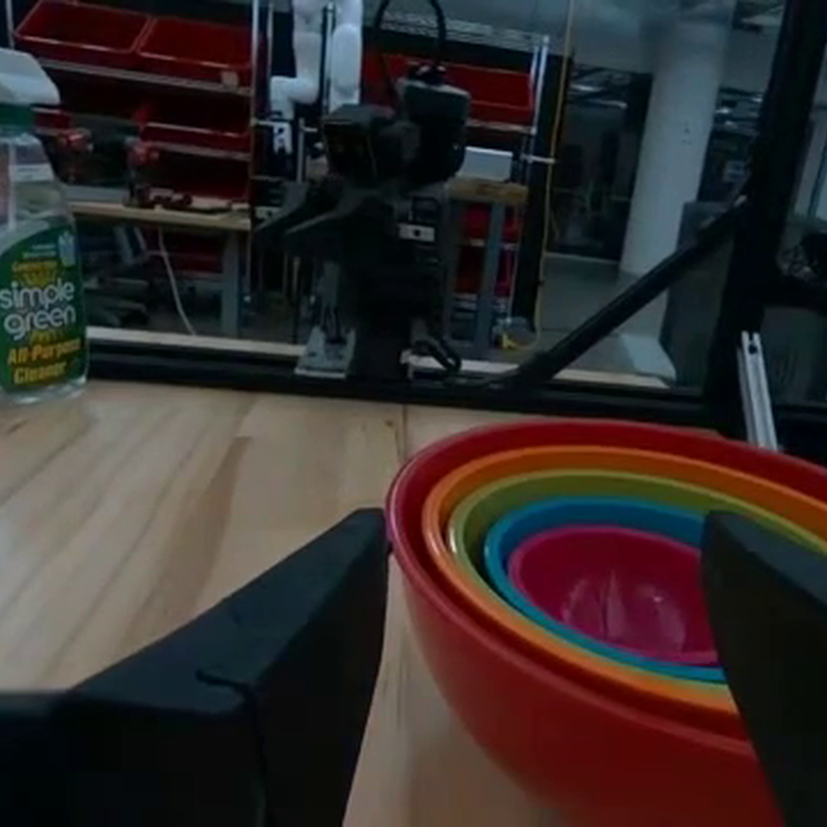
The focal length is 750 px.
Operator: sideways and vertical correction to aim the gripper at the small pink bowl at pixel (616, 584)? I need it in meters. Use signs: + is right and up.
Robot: [0.050, -0.148]
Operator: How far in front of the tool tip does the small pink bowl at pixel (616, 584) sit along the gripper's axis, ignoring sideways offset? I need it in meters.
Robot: 0.224
